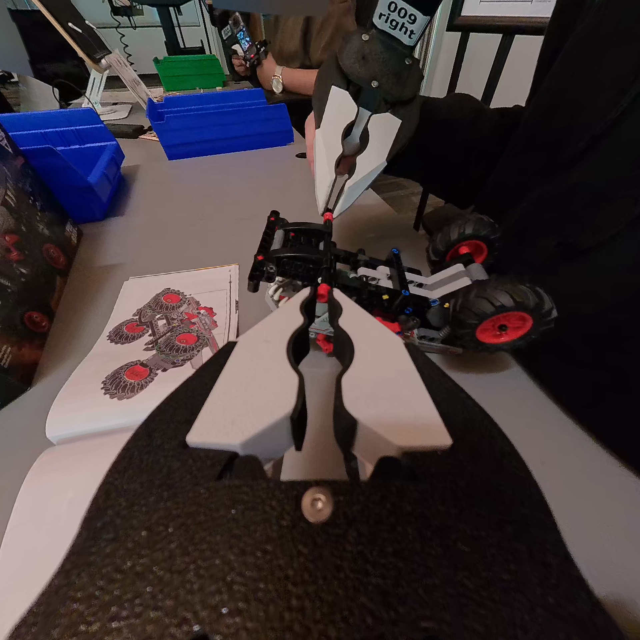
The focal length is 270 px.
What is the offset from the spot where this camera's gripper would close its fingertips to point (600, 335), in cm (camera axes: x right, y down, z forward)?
(20.0, 2.6, 3.8)

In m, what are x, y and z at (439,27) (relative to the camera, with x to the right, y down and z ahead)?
(1.209, -2.954, 2.709)

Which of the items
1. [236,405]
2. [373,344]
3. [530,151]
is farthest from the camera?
[530,151]

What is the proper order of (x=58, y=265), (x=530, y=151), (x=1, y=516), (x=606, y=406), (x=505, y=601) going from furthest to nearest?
1. (x=58, y=265)
2. (x=530, y=151)
3. (x=606, y=406)
4. (x=1, y=516)
5. (x=505, y=601)

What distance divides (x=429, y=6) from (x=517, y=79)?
2.466 m

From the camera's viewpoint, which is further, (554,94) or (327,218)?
(554,94)

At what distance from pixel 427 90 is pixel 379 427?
409.9 cm

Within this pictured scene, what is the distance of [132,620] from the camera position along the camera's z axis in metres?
0.038

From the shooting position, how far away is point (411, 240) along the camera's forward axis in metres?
0.359

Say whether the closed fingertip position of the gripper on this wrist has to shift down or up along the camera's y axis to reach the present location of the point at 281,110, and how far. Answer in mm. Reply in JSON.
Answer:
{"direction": "up", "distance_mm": 443}

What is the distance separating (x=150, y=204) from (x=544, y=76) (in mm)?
527

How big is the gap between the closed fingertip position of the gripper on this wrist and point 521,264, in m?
0.202

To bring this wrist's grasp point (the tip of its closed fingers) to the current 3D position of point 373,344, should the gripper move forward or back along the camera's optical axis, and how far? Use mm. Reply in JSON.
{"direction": "back", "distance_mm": 57}

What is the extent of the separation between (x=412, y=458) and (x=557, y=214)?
0.256 meters

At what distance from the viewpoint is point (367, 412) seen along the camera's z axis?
0.072 m

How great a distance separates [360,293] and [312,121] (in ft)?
0.574

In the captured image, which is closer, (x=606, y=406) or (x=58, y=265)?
(x=606, y=406)

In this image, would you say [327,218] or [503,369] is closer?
[327,218]

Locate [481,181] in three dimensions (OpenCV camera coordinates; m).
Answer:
(0.200, -0.172, 0.333)

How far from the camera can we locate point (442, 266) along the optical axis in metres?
0.210

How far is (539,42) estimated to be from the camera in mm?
1643

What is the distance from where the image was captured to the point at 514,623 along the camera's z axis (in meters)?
0.038

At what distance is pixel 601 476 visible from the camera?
0.174 m

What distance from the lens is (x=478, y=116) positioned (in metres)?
0.300

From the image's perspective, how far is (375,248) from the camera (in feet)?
1.141

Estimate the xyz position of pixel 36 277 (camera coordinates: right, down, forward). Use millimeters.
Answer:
(-281, -42, 266)

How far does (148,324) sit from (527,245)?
36.1cm
